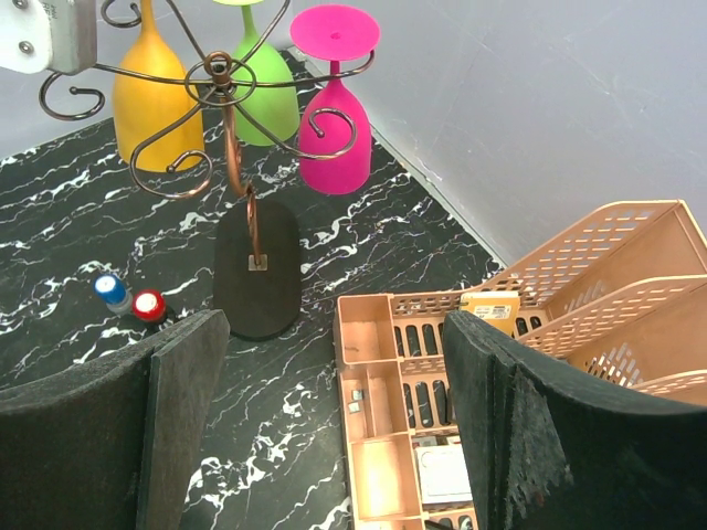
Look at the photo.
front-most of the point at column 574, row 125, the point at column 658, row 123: point at column 658, row 123
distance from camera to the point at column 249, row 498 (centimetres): 49.4
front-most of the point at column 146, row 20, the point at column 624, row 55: point at column 146, row 20
